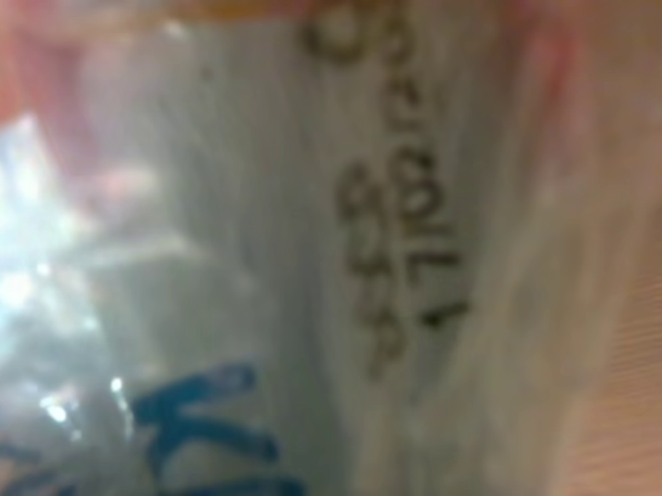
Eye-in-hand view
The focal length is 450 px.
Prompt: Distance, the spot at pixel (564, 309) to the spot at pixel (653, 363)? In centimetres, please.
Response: About 6.0 centimetres, straight-line.

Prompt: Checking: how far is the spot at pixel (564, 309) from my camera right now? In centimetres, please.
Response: 26.1 centimetres or so.

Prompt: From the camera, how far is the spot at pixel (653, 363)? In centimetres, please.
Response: The depth is 26.7 centimetres.

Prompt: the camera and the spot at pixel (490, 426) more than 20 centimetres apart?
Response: Yes.

